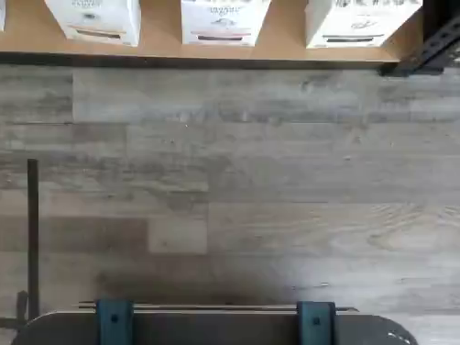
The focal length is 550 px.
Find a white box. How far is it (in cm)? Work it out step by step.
Position in the image: (336, 23)
Edge pixels: (306, 24), (401, 24)
Size in the image = 401 - 306 = 95 px
Physical size: about 14.6 cm
Distance = focal length * physical size / size in the image = 550 * 14.6 / 95 = 84.5 cm
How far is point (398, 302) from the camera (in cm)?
98.0
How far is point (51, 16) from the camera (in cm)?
92.8
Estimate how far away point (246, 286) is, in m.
0.985
